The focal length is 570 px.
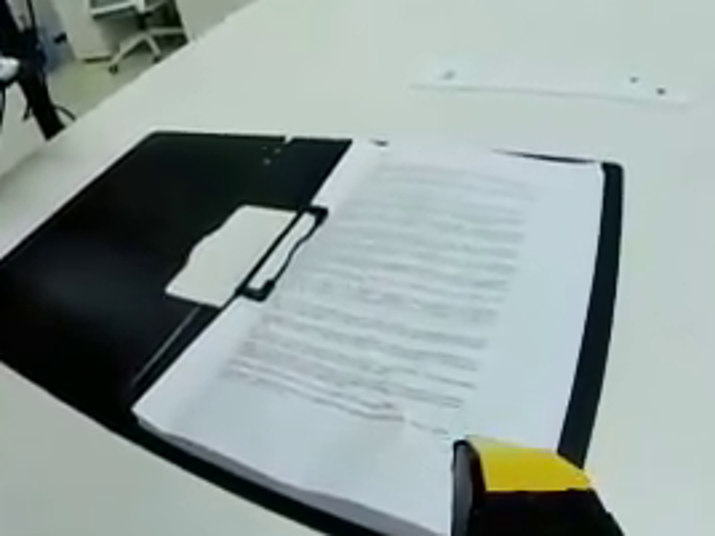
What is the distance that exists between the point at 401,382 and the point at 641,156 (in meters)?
0.286

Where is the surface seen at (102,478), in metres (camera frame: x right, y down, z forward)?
(-0.131, 0.119, 0.271)

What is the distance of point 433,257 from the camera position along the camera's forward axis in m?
0.356

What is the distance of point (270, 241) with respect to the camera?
1.329 ft

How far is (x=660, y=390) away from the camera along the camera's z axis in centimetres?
26.5

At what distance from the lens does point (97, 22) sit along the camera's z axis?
3.017 meters

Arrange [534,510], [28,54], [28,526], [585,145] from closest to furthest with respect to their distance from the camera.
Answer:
[534,510] → [28,526] → [585,145] → [28,54]

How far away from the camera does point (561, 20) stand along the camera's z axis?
25.95 inches

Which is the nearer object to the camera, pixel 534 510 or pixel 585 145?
pixel 534 510

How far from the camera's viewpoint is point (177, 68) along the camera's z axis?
2.530 feet

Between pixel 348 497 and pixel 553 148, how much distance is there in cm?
32.8

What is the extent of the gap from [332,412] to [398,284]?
0.097 meters

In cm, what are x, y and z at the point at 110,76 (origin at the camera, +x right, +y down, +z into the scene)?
(-148.4, -118.5, 308.0)

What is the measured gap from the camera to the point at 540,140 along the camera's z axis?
457 millimetres

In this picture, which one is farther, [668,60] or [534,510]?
[668,60]

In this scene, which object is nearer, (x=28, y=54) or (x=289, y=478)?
(x=289, y=478)

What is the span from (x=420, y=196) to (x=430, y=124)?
128 millimetres

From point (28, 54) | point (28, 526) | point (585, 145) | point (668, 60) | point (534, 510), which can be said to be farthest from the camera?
point (28, 54)

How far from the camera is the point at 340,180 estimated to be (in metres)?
0.442

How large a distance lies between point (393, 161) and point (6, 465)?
1.170ft

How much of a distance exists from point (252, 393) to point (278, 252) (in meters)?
0.125

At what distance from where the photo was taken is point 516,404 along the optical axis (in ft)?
0.874

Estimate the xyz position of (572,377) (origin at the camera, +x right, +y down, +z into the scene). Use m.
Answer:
(0.115, 0.058, 0.279)
